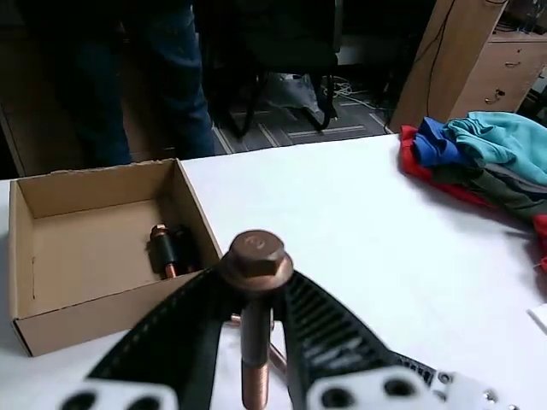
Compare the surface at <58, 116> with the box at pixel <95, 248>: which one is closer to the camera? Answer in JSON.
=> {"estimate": "box at pixel <95, 248>"}
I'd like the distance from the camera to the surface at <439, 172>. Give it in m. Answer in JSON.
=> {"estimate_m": 0.524}
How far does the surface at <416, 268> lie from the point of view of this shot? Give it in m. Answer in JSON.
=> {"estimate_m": 0.421}
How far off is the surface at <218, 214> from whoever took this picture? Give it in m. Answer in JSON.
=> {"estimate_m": 0.440}
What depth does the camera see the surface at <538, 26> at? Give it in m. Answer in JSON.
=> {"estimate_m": 2.047}
